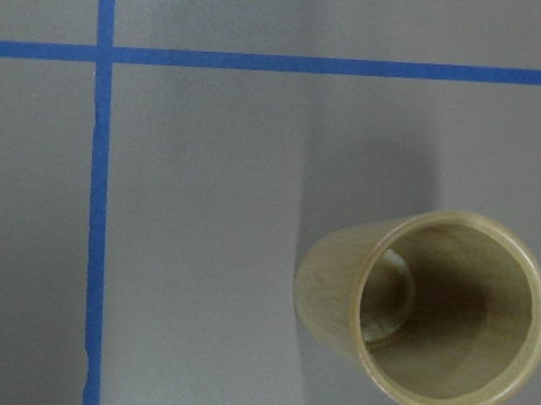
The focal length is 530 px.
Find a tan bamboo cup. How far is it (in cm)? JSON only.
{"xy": [428, 310], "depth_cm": 31.8}
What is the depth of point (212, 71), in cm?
33.7
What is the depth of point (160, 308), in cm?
33.0
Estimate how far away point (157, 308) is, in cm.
33.0
